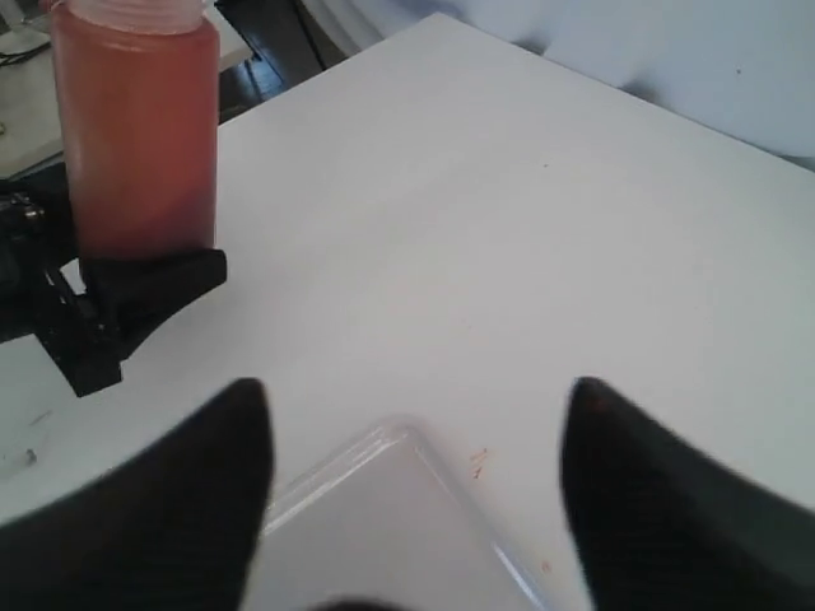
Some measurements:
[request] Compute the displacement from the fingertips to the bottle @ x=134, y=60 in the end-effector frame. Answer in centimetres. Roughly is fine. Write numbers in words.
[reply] left by nine centimetres, up by seven centimetres, forward by twelve centimetres
